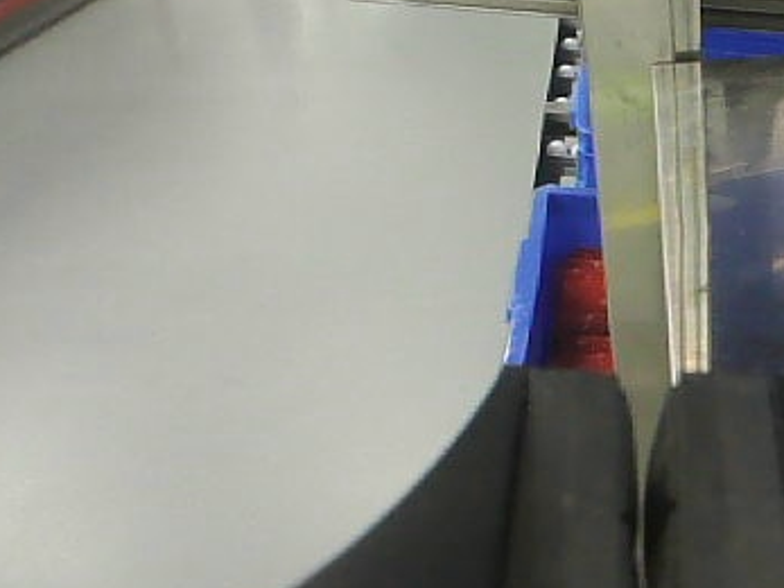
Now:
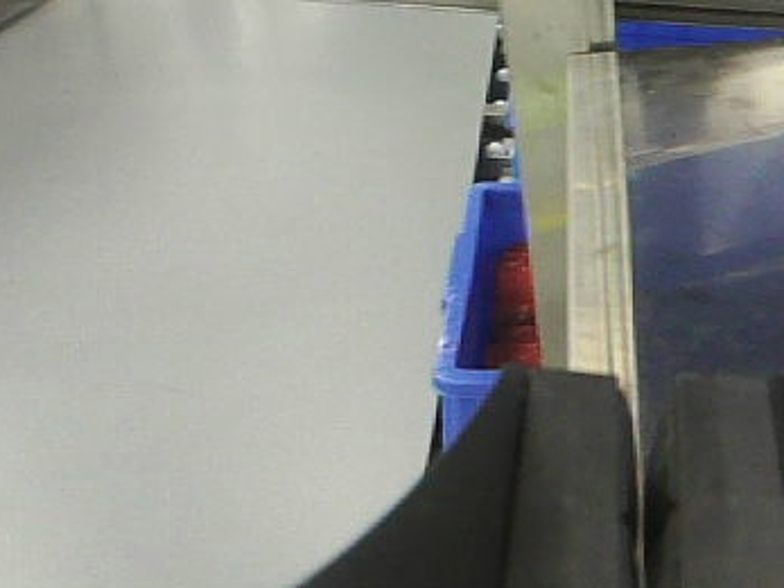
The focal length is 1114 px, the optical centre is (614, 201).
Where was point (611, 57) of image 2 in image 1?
[696, 68]
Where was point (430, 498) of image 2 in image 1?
on the gripper
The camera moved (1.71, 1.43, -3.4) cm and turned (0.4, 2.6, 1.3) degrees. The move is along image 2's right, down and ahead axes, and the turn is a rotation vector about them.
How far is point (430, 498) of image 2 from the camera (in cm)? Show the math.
In image 1: it moves with the camera, so can't triangulate
Depth by eye ≈ 9.0 cm
